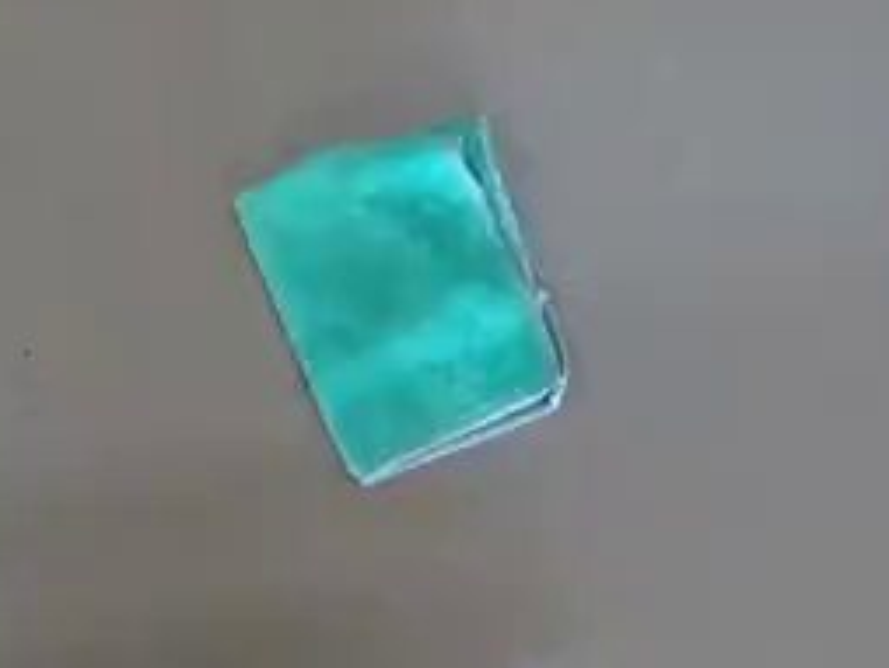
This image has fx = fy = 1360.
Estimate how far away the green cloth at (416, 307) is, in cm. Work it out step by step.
Actual size ≈ 14.6 cm
Edges: (352, 146), (470, 441)
Size in pixels = √((470 − 352)² + (441 − 146)²) = 318 px
Depth = focal length × actual size ÷ size in pixels = 1360 × 14.6 ÷ 318 = 62.4 cm
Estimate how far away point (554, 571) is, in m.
0.642
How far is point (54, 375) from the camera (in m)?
0.644
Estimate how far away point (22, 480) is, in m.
0.648
